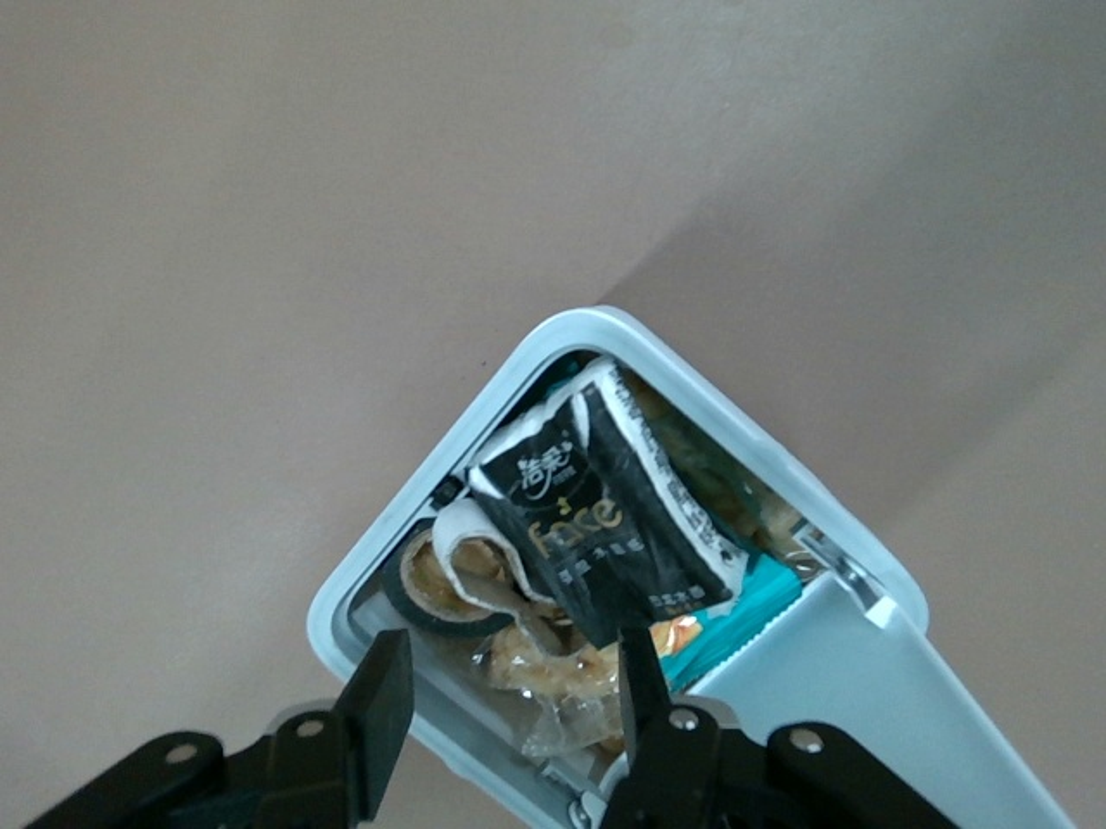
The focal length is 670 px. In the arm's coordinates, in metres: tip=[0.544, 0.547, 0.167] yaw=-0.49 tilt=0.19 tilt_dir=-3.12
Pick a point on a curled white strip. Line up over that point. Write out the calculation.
Curled white strip: pixel (476, 544)
Going straight down, the gripper lands at: (535, 603)
Error right in the picture ≈ -0.020 m
Error up in the picture ≈ 0.013 m
Picture right, in the arm's axes = (cos(yaw), sin(yaw)) = (cos(-0.49), sin(-0.49)) = (0.882, -0.471)
Picture up, in the arm's axes = (-sin(yaw), cos(yaw)) = (0.471, 0.882)
Move = error right × picture right + error up × picture up = -0.020 × (0.882, -0.471) + 0.013 × (0.471, 0.882) = (-0.012, 0.021) m
New position = tip + move = (0.544, 0.547) + (-0.012, 0.021) = (0.532, 0.568) m
Length of the move = √((-0.012)² + 0.021²) = 0.024 m
Already lined up (within 0.02 m)? 0.024 ≥ 0.02, so no
